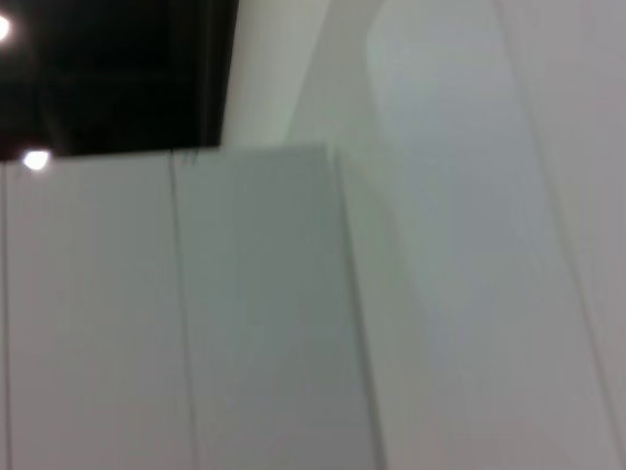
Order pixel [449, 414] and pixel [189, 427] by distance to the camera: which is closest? pixel [449, 414]
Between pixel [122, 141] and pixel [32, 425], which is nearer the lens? pixel [32, 425]
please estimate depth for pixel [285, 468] approx. 1171 millimetres
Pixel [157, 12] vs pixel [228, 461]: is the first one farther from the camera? yes
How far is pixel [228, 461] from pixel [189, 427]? approx. 90 millimetres
